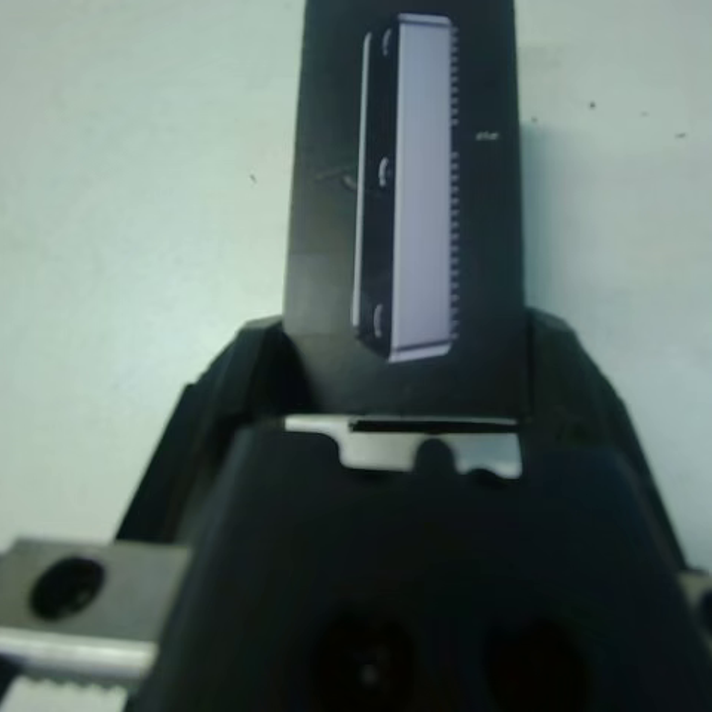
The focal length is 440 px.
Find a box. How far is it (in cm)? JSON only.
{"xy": [405, 315], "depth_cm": 10.0}
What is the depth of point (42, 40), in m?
0.191
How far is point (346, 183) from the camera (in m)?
0.106
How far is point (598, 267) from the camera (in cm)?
14.0
